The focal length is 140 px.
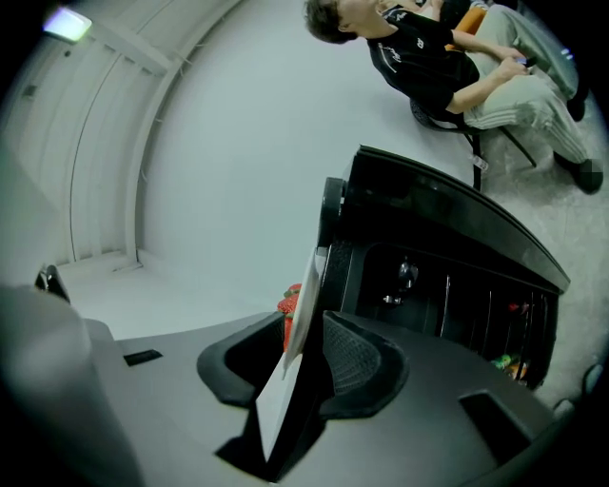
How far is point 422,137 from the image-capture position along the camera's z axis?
0.562 m

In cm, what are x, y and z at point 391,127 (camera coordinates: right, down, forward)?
(46.6, -62.3, 58.1)

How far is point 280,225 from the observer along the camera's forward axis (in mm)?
746

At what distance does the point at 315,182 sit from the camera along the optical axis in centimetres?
68.8

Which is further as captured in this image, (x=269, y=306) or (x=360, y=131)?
(x=269, y=306)

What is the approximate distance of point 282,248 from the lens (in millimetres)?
765

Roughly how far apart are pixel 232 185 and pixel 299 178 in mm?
388

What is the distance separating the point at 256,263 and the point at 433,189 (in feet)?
2.703

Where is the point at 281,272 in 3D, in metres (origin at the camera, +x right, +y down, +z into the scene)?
(-0.134, 0.164, 0.787)

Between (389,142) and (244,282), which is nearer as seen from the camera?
(389,142)

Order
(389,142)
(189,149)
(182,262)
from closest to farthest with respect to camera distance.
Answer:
(389,142), (189,149), (182,262)

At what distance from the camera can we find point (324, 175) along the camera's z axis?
0.677m

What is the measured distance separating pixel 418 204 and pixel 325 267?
0.096m

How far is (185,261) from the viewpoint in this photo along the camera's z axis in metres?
0.879

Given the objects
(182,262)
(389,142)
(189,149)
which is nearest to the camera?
(389,142)

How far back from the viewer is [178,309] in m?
0.698

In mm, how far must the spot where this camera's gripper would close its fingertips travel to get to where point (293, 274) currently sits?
686

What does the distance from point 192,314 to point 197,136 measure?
118.2 cm

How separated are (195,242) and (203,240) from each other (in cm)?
7.8

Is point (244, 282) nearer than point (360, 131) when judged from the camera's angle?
No

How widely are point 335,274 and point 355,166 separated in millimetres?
88

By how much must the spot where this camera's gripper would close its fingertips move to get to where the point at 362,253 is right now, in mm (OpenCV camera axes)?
(60, -43, 22)

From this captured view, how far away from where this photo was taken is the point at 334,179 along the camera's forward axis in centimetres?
10.2

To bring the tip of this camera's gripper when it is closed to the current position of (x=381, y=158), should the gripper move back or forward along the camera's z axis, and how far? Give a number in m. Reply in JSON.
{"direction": "back", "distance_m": 0.024}

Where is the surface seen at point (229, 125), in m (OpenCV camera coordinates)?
(-0.464, -0.729, 0.676)

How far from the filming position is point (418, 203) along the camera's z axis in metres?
0.098

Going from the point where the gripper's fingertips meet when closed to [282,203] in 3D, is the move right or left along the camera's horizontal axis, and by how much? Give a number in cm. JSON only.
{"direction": "left", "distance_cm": 11.3}
